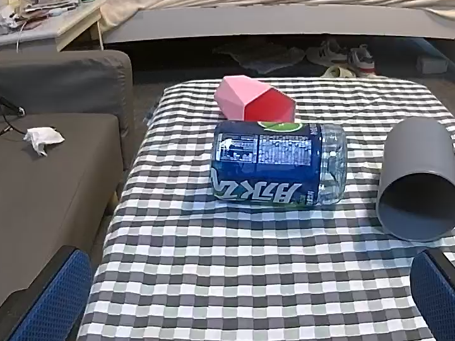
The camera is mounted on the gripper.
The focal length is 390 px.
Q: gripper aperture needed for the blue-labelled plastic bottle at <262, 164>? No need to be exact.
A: My estimate is 7 cm.
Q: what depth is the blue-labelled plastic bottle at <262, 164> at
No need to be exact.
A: Estimated at 31 cm.
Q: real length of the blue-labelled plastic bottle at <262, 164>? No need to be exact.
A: Maybe 11 cm.
